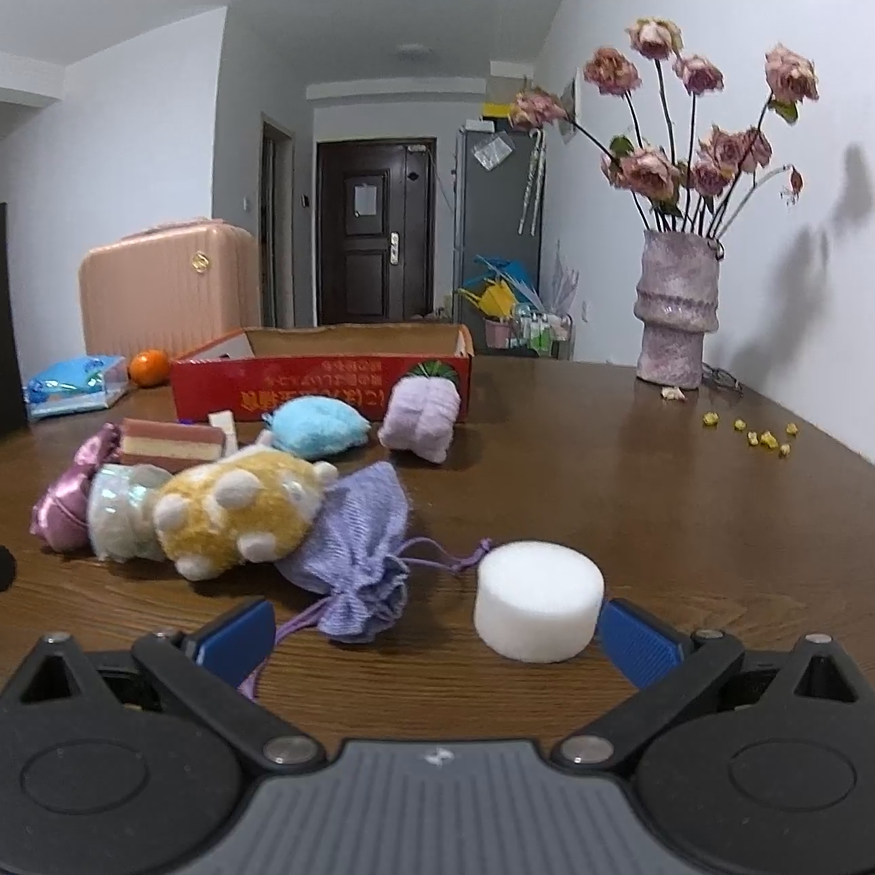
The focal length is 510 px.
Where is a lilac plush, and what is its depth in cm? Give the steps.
Location: (422, 411)
Edge pixels: (388, 404), (454, 425)
Span in the image = sqrt((454 - 388)^2 + (425 - 404)^2) = 69 px
Actual span ≈ 5.3 cm
Depth = focal length * actual span / span in the image = 510 * 5.3 / 69 = 39.2 cm
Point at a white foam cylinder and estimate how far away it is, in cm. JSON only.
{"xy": [539, 591], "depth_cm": 21.2}
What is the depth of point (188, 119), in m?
2.120
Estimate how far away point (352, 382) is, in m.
0.483
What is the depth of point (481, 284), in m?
2.877
